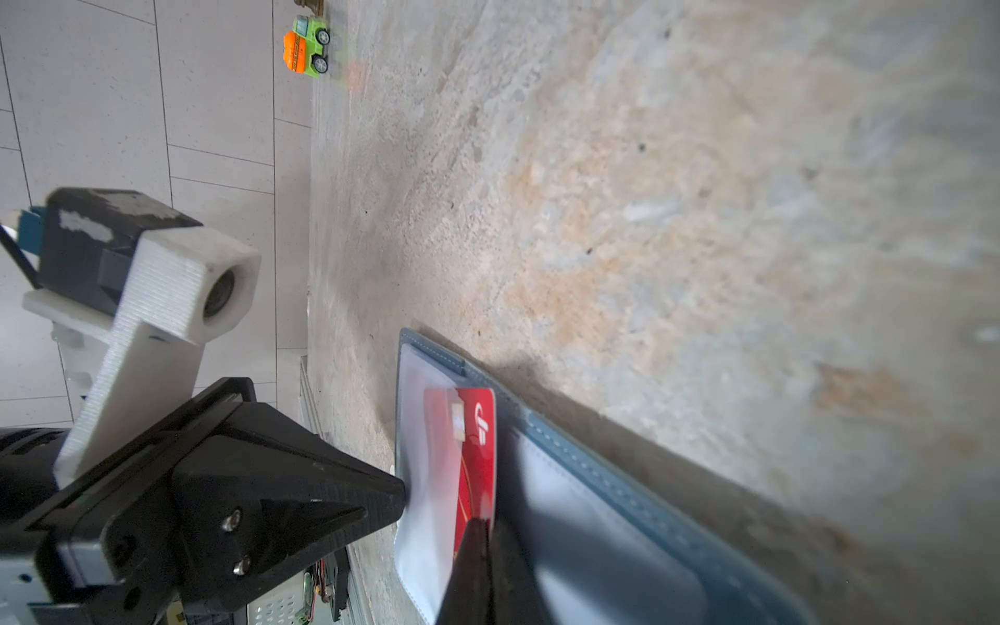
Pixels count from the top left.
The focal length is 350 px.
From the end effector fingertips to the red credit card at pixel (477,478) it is 0.014 metres.
